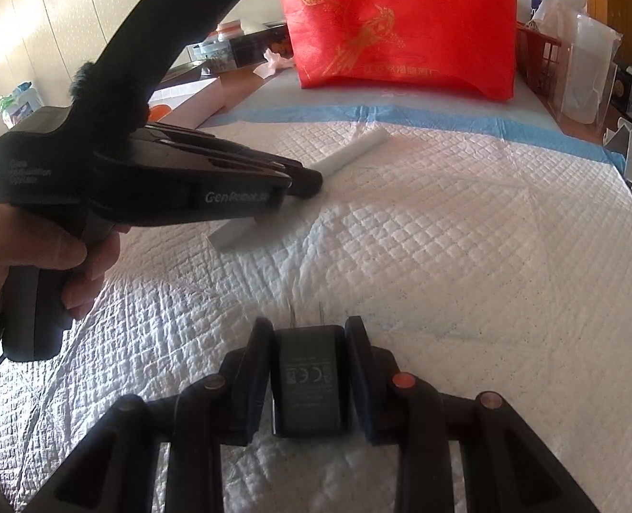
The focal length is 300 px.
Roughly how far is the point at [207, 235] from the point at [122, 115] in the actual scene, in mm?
The distance is about 116 mm.
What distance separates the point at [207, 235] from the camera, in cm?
I'd estimate 17.8 cm.
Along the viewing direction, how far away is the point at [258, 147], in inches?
Somewhere near 9.6 in.
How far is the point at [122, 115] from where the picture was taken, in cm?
Somewhere near 6.6 cm.
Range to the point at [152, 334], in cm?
Estimated at 13.6 cm.
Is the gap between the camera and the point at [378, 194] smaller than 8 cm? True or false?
false
